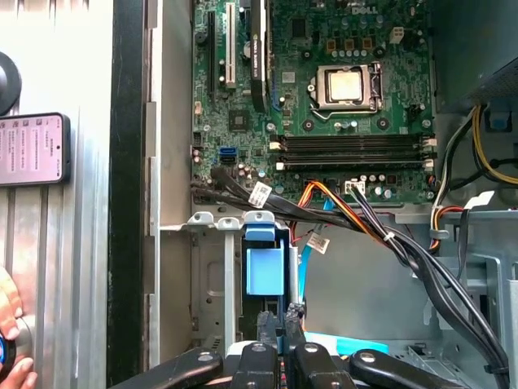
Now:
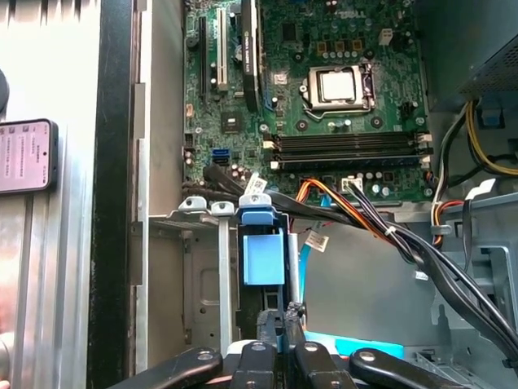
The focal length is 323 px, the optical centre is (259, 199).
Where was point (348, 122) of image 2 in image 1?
[354, 123]
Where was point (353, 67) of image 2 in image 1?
[362, 66]
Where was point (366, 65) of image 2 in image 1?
[375, 65]
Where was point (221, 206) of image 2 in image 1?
[227, 221]
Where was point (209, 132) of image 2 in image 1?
[217, 130]
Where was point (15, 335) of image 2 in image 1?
[36, 317]
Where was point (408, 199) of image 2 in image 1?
[410, 201]
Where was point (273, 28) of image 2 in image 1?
[282, 24]
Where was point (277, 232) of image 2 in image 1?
[278, 245]
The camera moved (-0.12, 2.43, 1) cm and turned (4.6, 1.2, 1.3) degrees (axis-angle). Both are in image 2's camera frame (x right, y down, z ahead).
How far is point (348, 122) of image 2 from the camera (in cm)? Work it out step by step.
Same point in image 1: (354, 123)
Lens distortion: small
Corrected for the turn = (354, 123) rotated by (-4.6, -1.2, -1.3) degrees = (344, 148)
Shift in y = 148 - 122 = 26 px
Pixels from centre = 148 - 199 = -51 px
Depth = (focal length * move down - pixels from centre * move ahead) / shift = (323 * 2.43 - (-51) * 1) / 26 = (784.89 - (-51)) / 26 = 835.89 / 26 = 32.1 cm
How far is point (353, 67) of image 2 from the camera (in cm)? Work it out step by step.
Same point in image 1: (362, 66)
Lens distortion: small
Corrected for the turn = (362, 66) rotated by (-4.6, -1.2, -1.3) degrees = (349, 94)
Shift in y = 94 - 67 = 27 px
Pixels from centre = 94 - 199 = -105 px
Depth = (focal length * move down - pixels from centre * move ahead) / shift = (323 * 2.43 - (-105) * 1) / 27 = (784.89 - (-105)) / 27 = 889.89 / 27 = 33.0 cm
